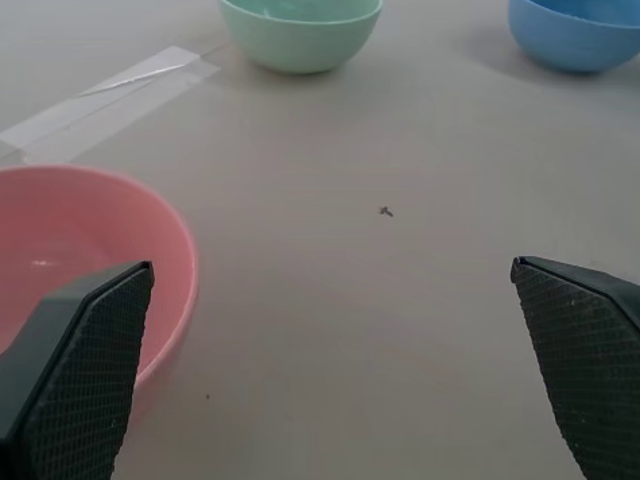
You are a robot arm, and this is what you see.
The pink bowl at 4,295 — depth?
8.8 in
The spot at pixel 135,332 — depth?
3.5 in
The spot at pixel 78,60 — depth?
16.4 in
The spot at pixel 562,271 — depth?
3.6 in
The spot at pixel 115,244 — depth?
8.9 in
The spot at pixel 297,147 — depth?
13.9 in
